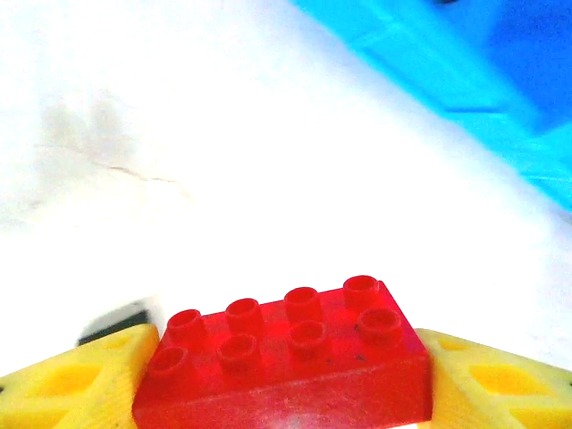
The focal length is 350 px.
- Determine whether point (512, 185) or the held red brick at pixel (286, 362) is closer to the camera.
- the held red brick at pixel (286, 362)
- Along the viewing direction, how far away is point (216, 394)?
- 7 centimetres
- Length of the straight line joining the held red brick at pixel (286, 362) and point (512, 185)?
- 26 centimetres
